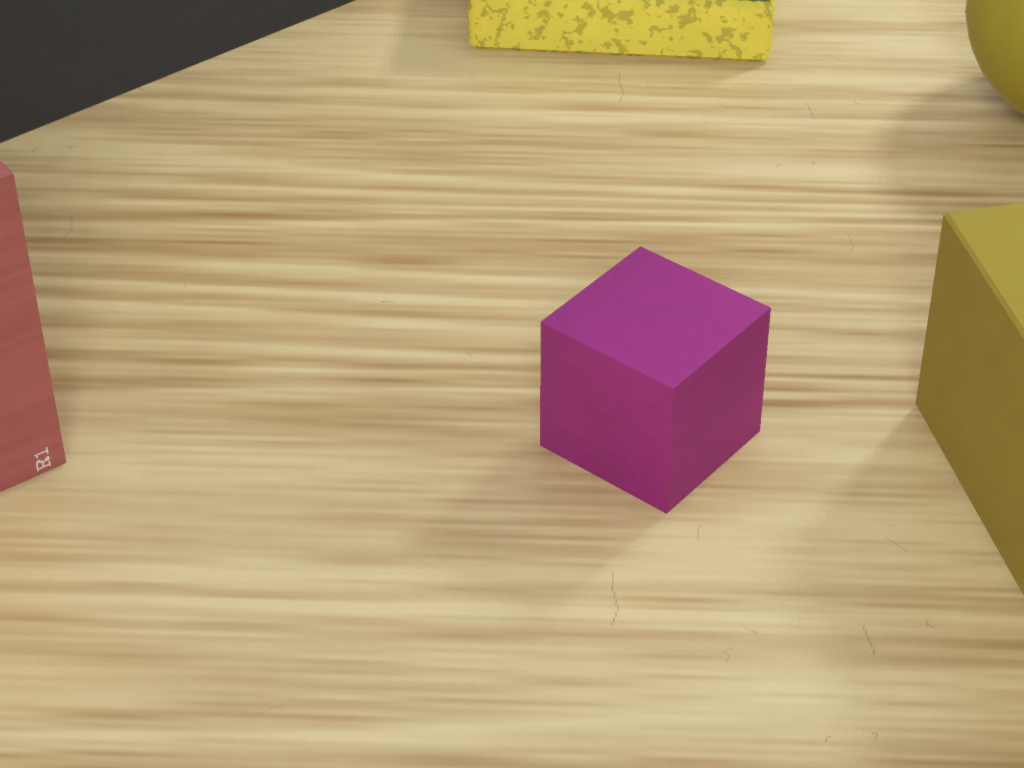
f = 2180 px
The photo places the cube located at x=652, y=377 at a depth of 456 millimetres.
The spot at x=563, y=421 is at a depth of 484 millimetres.
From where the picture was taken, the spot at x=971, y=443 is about 472 millimetres away.
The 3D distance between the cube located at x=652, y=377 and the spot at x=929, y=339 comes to 72 millimetres.
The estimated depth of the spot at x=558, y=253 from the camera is 550 millimetres.
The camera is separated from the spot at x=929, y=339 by 488 millimetres.
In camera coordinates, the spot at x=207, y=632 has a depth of 450 millimetres.
